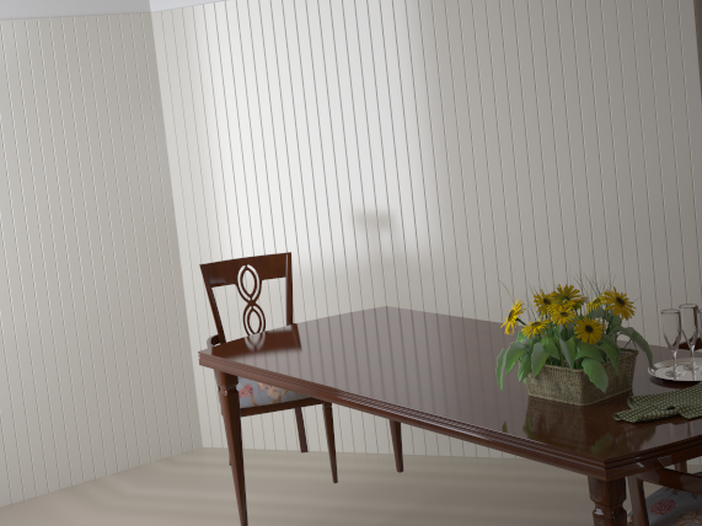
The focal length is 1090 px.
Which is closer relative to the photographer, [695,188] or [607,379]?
[607,379]

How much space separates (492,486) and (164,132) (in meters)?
2.02

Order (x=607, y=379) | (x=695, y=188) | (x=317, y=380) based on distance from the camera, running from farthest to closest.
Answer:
(x=695, y=188), (x=317, y=380), (x=607, y=379)

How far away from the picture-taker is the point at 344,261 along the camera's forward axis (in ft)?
14.8

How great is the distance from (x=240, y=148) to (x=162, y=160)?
14.8 inches

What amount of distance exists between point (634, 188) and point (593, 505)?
3.75 ft

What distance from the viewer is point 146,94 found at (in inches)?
183

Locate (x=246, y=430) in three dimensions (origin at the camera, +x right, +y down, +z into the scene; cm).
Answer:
(-46, 74, 482)

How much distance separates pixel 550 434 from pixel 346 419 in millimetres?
2467

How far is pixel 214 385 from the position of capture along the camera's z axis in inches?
191

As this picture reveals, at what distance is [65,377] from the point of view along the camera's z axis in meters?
4.51

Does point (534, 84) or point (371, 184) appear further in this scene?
point (371, 184)

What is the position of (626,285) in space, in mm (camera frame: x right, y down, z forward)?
(1019, 81, 4125)

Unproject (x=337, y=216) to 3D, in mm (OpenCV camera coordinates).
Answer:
(-57, -191, 4492)

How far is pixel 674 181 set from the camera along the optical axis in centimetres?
400

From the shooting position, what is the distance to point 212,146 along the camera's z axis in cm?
464

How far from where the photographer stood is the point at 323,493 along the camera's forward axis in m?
4.21

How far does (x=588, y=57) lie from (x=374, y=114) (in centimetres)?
86

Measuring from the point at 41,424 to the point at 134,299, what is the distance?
650mm

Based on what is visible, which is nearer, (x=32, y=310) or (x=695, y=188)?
(x=695, y=188)

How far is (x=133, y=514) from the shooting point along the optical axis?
417 centimetres

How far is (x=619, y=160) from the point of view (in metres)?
4.05

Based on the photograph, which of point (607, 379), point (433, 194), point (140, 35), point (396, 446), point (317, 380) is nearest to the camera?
point (607, 379)
